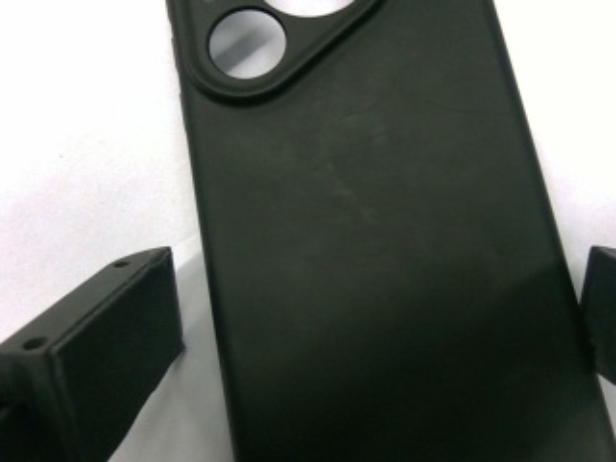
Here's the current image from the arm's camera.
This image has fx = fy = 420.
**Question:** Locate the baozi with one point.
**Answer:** Not visible

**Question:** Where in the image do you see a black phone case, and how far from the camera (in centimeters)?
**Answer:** [370, 239], 9 centimetres

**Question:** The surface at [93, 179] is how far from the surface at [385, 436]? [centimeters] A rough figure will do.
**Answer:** 9

